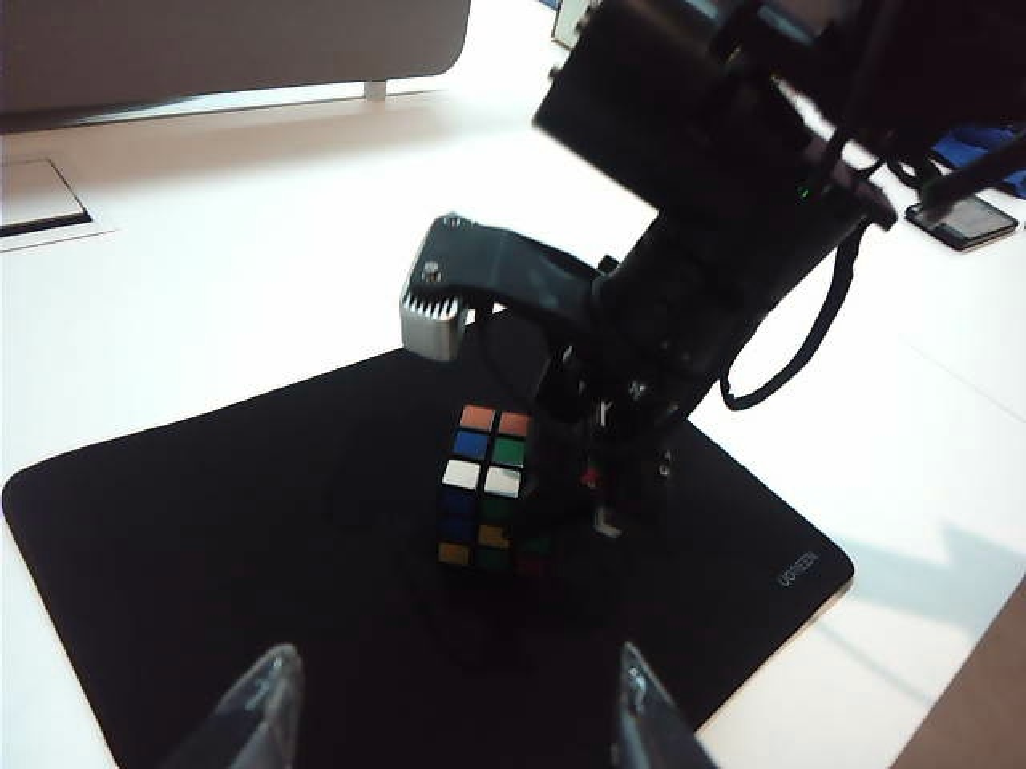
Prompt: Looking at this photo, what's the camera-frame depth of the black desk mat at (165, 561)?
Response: 0.341 m

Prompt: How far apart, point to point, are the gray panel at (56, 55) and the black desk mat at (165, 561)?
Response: 0.428 m

